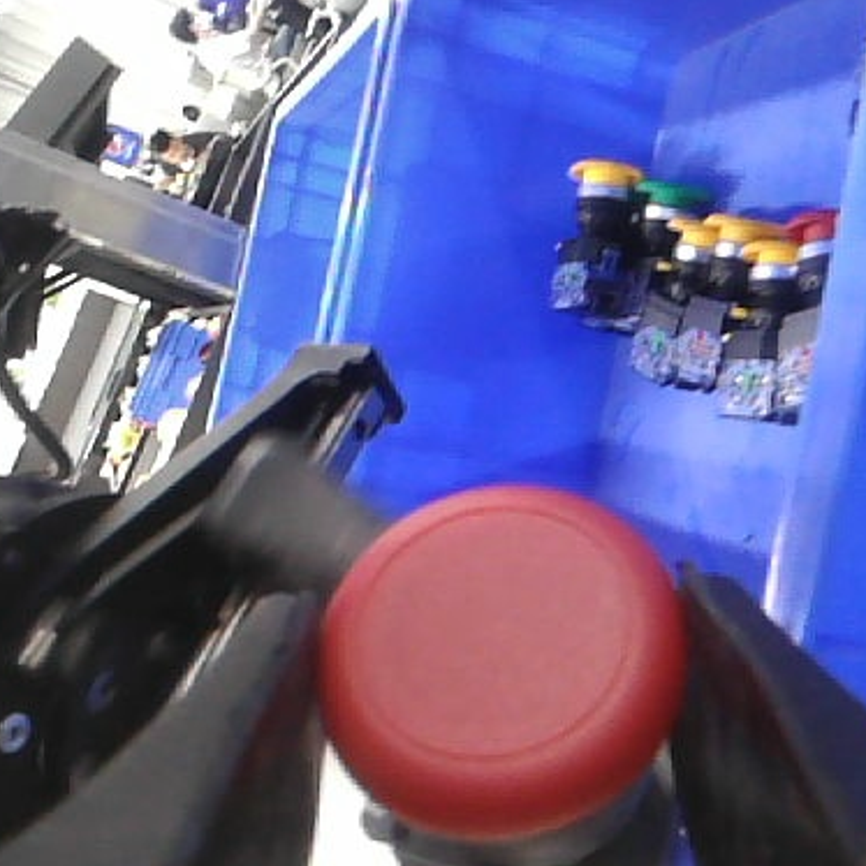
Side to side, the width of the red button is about 3 cm.
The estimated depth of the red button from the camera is 10 cm.
